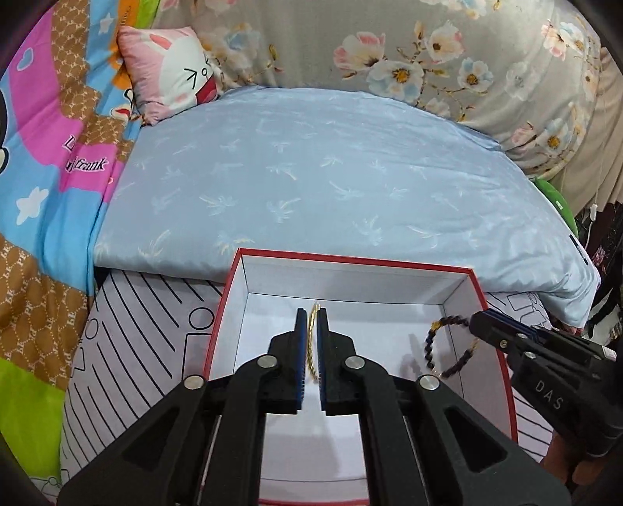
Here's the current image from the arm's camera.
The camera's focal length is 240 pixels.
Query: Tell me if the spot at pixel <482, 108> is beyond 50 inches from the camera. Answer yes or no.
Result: no
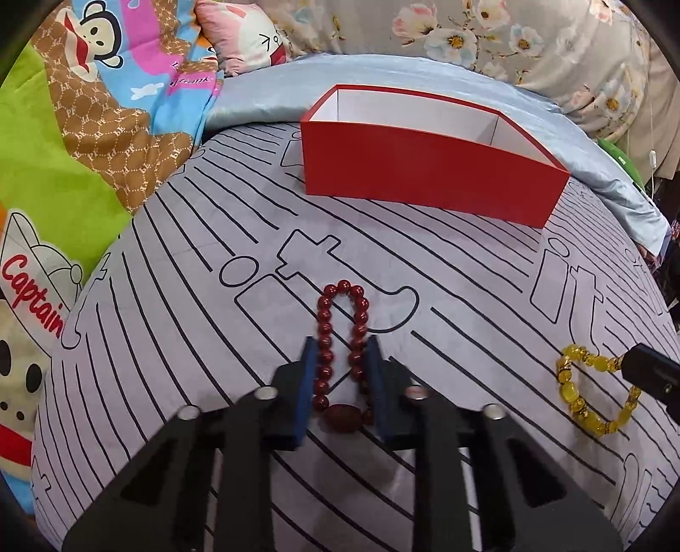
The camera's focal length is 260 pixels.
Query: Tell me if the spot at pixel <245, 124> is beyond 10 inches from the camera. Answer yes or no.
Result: yes
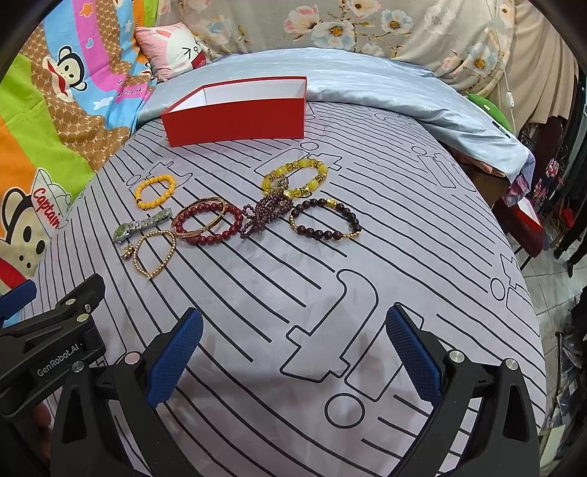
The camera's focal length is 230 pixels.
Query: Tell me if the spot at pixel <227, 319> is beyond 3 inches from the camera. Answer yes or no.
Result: yes
